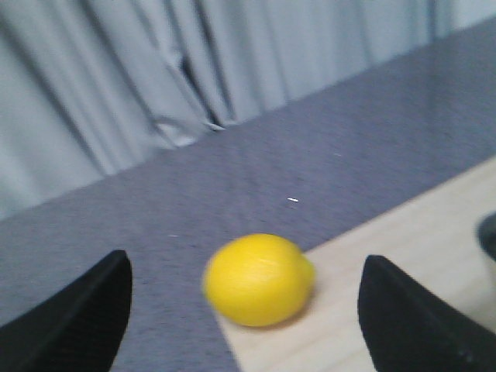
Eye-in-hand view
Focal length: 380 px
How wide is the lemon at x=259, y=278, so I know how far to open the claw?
roughly 7.5 centimeters

